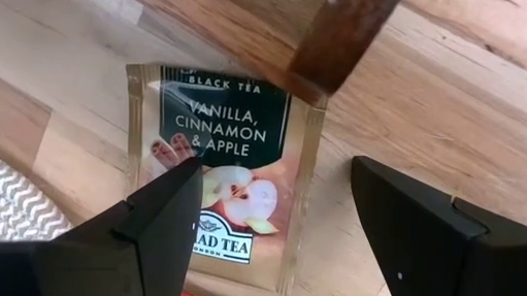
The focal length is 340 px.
fingertips to the beige tea sachet seen at <224, 158> under 5 cm? Return JSON.
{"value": true}
Say the move that gets the fingers lined up with the brown wooden tray seen at <224, 9>. Use centimeters. Return JSON. Positive means right and up.
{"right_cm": -1.8, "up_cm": 5.0}
